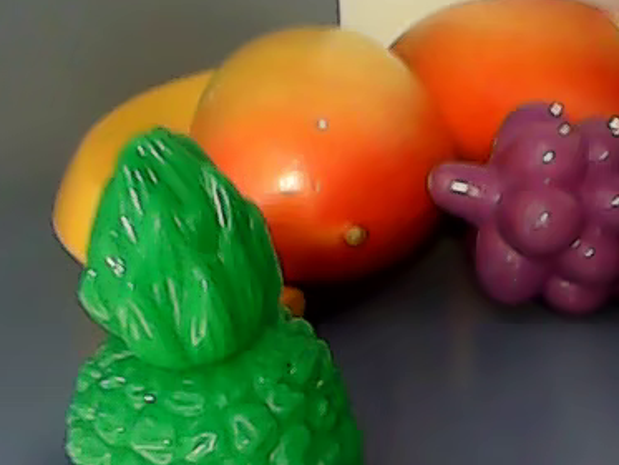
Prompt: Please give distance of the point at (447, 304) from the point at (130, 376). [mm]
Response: 127mm

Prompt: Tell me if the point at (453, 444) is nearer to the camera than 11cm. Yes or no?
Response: no

